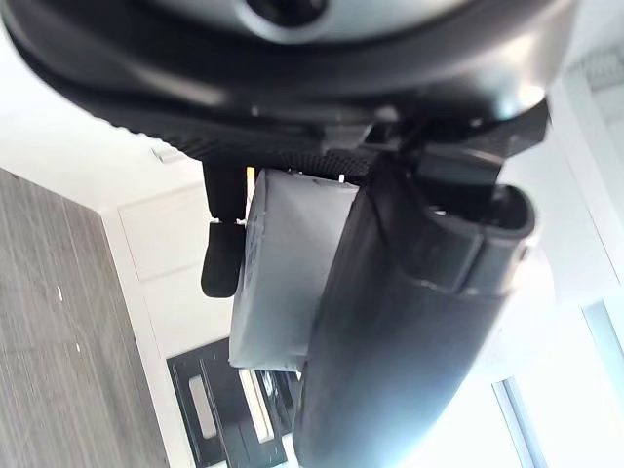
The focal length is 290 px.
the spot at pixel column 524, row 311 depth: 10.4 cm
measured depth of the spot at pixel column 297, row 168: 9.8 cm
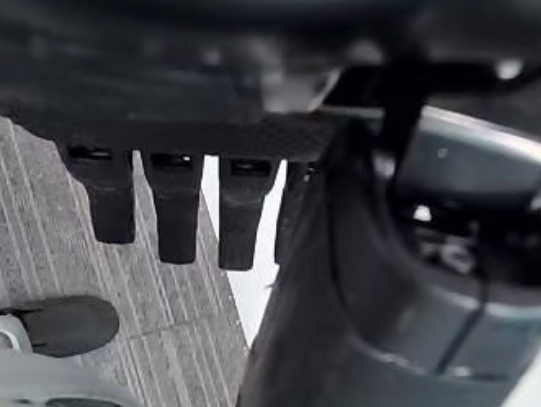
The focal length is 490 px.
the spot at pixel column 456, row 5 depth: 4.8 cm
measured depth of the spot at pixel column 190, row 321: 64.9 cm
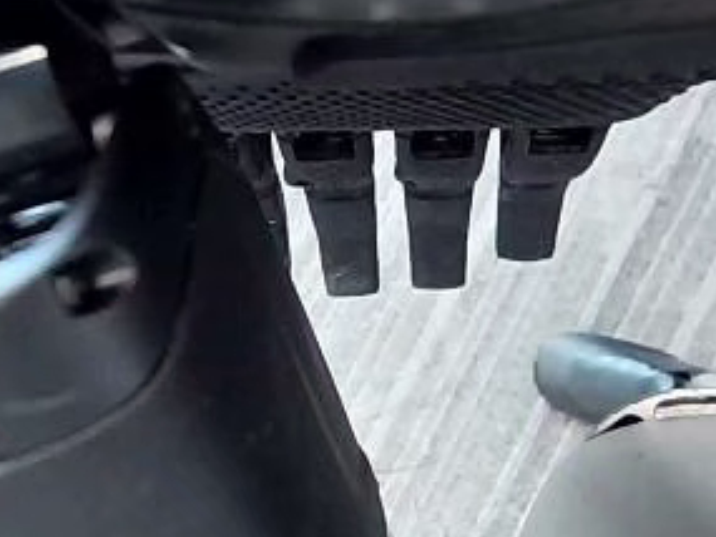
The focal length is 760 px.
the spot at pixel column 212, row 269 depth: 6.4 cm
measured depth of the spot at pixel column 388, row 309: 66.6 cm
